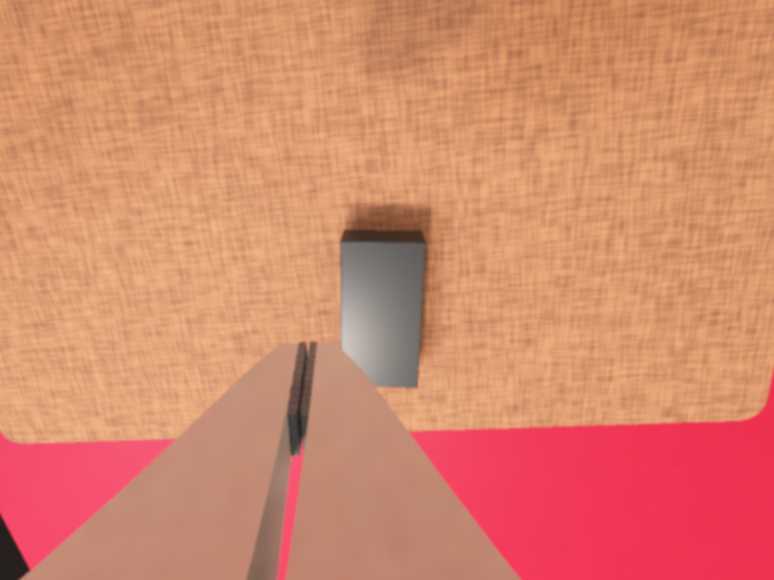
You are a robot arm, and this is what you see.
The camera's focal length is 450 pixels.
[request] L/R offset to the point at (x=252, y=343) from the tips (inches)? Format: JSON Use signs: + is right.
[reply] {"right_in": -1.6}
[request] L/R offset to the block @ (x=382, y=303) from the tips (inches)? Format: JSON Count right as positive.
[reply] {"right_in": 1.1}
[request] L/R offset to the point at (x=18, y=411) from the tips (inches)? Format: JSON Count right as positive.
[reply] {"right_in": -7.4}
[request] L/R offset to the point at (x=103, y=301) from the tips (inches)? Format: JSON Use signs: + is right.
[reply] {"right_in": -4.8}
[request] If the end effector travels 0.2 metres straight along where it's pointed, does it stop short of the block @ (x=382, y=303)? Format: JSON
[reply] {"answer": false}
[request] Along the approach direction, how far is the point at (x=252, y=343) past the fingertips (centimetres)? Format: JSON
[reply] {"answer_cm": 11.3}
